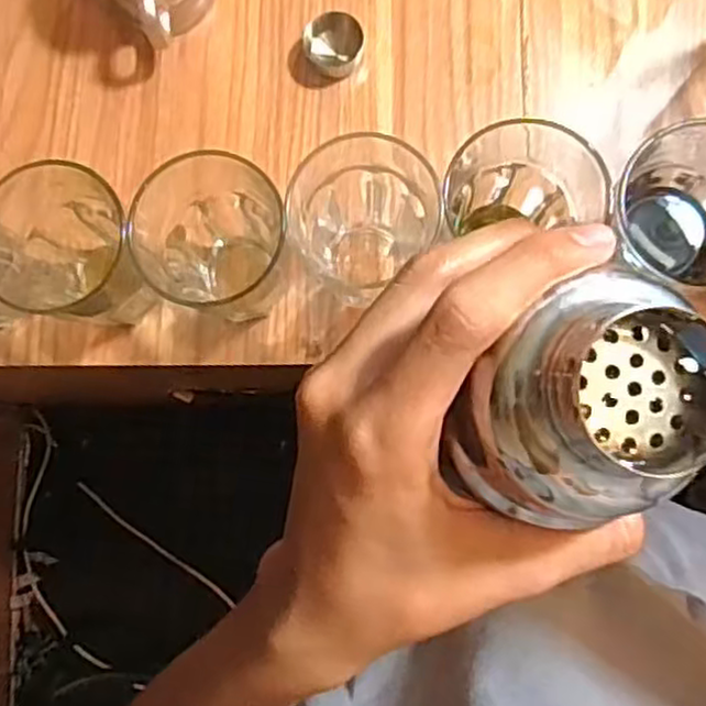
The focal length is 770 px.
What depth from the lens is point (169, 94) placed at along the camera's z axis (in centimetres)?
56.2

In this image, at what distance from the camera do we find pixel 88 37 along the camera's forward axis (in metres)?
0.571

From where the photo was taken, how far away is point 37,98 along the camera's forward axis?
1.865ft

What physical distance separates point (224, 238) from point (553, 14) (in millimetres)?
285

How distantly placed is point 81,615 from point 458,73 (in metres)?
1.396

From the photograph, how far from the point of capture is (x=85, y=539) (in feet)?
5.184

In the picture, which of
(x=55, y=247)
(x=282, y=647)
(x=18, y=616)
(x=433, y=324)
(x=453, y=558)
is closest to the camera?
(x=433, y=324)

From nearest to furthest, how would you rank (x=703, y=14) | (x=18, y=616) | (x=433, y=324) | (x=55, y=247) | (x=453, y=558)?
(x=433, y=324), (x=453, y=558), (x=55, y=247), (x=703, y=14), (x=18, y=616)

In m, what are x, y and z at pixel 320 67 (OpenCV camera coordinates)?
(-0.024, -0.205, 0.547)

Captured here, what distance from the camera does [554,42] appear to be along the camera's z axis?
21.84 inches

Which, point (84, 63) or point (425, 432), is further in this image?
point (84, 63)

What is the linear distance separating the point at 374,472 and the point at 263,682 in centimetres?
10.8

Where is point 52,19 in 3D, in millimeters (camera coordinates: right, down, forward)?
(-231, -256, 575)

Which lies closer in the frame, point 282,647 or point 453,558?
point 453,558

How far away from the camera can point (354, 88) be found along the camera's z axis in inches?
21.95

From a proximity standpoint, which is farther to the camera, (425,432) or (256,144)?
(256,144)

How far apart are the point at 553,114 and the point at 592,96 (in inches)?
1.15

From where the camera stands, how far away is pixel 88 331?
21.54 inches

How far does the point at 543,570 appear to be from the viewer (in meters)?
0.240

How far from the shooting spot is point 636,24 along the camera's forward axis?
55.5 cm

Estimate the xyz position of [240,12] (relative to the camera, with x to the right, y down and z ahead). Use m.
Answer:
(-0.085, -0.254, 0.567)

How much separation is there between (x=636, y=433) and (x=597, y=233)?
0.054m

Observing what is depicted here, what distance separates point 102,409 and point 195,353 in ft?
3.649
